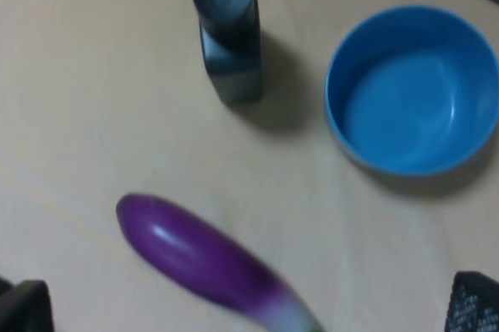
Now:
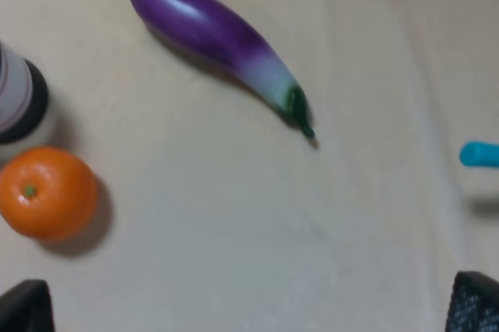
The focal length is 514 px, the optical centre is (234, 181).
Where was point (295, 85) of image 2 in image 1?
[315, 331]
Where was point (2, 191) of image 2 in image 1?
out of view
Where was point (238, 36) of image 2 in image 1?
[245, 282]
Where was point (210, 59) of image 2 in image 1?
[212, 299]
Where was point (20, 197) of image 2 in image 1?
out of view
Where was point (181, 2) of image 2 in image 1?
[178, 240]
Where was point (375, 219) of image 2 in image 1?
out of view
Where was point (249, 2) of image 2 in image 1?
[261, 205]
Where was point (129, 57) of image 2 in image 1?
[119, 268]
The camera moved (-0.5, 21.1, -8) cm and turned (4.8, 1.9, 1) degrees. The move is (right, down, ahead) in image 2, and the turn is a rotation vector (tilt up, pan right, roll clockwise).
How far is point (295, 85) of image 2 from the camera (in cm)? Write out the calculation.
Same point in image 1: (315, 331)
Lens distortion: small
Without the rotation = (315, 331) rotated by (-4.8, -1.9, -1) degrees = (303, 377)
Parallax in y = 377 - 85 = 292 px
Pixels from centre = 377 - 181 = 196 px
Depth = (focal length · move down - pixels from centre · move ahead) / parallax = (514 · 21.1 - 196 · (-8)) / 292 = (10845.4 - (-1568)) / 292 = 12413.4 / 292 = 42.5 cm
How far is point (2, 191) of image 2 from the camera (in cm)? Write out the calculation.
Same point in image 1: out of view, so can't triangulate
Depth by eye ≈ 39.5 cm
